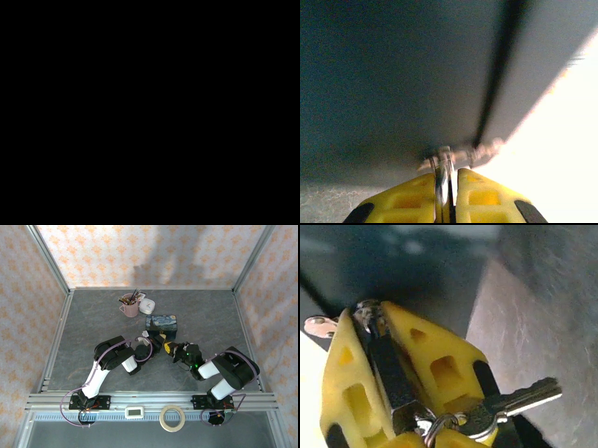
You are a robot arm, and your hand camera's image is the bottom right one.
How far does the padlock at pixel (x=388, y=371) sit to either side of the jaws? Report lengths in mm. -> left by 14
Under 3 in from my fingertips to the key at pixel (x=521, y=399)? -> yes
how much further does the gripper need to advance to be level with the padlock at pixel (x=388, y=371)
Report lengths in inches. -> 0.4
